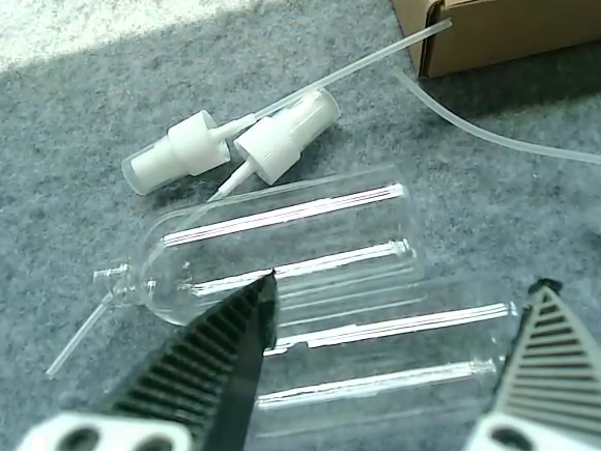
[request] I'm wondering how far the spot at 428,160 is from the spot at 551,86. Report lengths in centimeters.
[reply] Straight line: 6 centimeters.
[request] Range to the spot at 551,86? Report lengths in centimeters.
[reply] Looks like 19 centimeters.
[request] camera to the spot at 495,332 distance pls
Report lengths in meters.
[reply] Somewhere near 0.16 meters.
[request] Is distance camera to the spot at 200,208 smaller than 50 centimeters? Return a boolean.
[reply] true
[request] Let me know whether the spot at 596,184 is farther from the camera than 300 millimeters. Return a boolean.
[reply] false
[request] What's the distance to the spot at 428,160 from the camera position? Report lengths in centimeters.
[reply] Roughly 19 centimeters.
